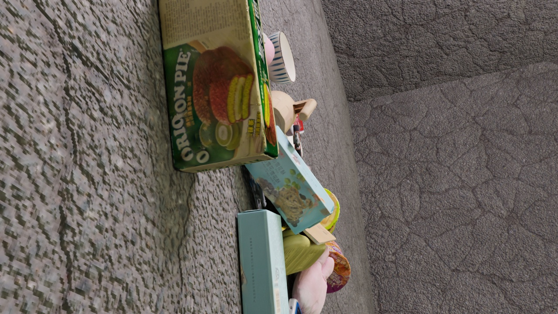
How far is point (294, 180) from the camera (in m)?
0.649
